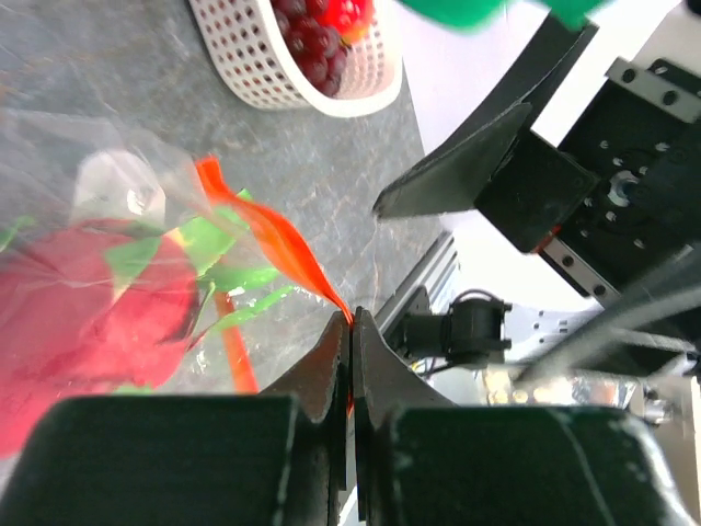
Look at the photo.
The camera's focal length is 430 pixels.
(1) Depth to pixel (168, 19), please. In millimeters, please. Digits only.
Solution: 322
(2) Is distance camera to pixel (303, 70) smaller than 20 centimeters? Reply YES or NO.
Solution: NO
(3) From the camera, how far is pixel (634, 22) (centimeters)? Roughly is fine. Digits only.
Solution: 59
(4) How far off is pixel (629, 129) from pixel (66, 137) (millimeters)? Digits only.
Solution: 311
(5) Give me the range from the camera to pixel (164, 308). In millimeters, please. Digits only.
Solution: 307
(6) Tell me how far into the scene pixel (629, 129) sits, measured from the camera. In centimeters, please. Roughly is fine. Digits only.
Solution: 19
